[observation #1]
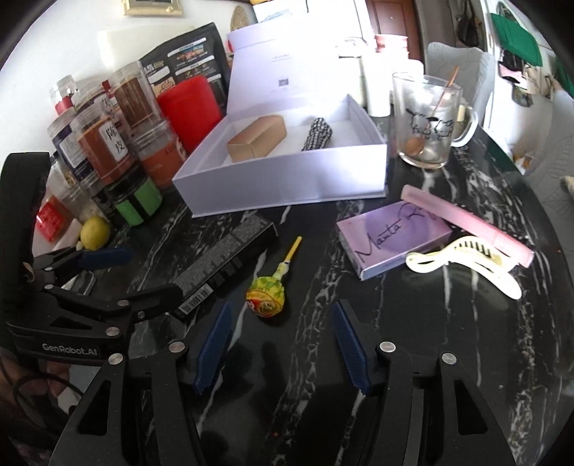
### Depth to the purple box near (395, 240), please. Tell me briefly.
Approximately 15.1 cm.

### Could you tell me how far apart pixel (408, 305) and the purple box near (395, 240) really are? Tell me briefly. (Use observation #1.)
roughly 4.9 cm

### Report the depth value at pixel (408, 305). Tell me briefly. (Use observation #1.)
Depth: 13.3 cm.

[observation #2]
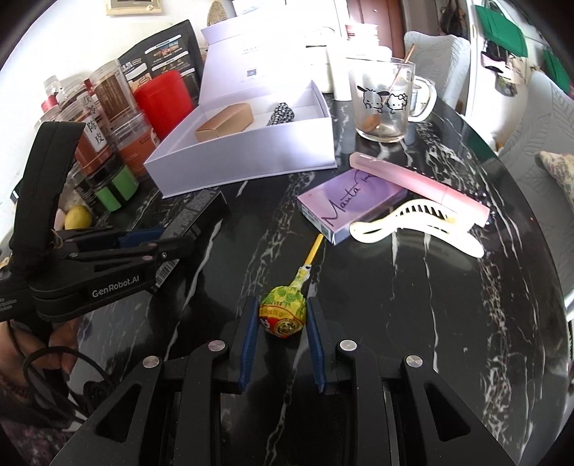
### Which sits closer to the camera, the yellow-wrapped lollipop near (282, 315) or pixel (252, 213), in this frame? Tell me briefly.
Pretty sure it's the yellow-wrapped lollipop near (282, 315).

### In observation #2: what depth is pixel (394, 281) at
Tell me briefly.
13.6 cm.

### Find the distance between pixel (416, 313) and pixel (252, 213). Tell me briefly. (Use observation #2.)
The distance is about 16.0 cm.

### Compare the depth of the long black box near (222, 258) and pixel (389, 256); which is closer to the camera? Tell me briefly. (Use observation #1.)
Pixel (389, 256) is closer.

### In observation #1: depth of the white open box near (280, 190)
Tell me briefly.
21.6 cm, roughly.

